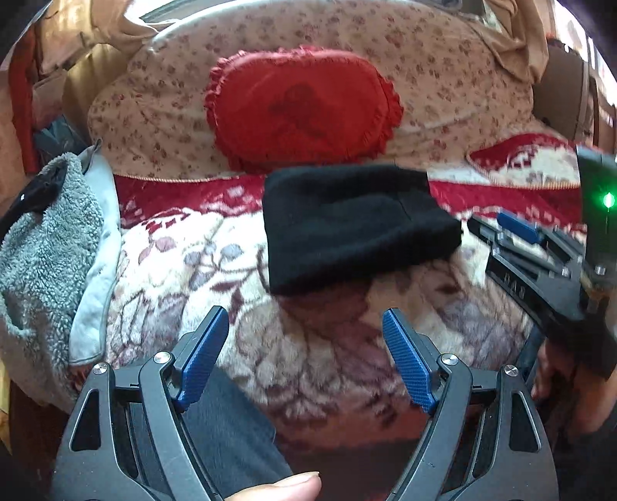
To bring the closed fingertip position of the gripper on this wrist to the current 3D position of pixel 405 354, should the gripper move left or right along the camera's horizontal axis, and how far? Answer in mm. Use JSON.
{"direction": "right", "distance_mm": 41}

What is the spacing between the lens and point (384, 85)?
0.431 metres

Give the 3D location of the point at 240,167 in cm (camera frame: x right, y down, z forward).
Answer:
(-15.3, -20.0, 51.1)

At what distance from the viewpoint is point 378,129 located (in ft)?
1.538

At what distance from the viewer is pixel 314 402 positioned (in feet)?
0.620

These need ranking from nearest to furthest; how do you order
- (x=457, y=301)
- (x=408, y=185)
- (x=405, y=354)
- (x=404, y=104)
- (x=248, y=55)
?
(x=405, y=354) < (x=457, y=301) < (x=408, y=185) < (x=248, y=55) < (x=404, y=104)

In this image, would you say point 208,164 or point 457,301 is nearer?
point 457,301

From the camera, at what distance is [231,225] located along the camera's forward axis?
1.011 ft

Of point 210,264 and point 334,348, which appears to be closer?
point 334,348

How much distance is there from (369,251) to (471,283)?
5.35 inches

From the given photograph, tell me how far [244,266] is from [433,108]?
646mm

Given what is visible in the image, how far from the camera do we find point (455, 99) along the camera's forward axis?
497mm

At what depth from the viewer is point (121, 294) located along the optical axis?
0.245 m

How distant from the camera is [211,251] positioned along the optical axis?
277mm

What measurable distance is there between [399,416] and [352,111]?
1.706ft

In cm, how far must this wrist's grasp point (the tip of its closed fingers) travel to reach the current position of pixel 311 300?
10.0

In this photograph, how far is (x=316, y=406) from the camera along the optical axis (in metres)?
0.188

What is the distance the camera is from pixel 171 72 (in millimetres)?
465

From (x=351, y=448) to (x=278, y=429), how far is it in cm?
8.5

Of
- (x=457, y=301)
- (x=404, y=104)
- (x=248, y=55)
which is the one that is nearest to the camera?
(x=457, y=301)

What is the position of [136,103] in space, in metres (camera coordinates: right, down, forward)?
(-0.533, -0.469, 0.490)

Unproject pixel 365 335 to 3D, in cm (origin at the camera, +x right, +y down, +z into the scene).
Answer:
(5.5, 7.6, 20.6)

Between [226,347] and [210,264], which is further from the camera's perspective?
[210,264]

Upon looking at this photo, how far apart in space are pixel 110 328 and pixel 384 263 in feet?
1.094

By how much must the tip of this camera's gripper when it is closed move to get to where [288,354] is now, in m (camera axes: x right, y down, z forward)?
(-0.016, 0.057, 0.072)

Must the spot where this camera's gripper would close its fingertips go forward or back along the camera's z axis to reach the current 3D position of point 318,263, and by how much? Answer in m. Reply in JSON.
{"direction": "forward", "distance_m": 0.070}

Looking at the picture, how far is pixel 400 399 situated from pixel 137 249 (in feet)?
1.330
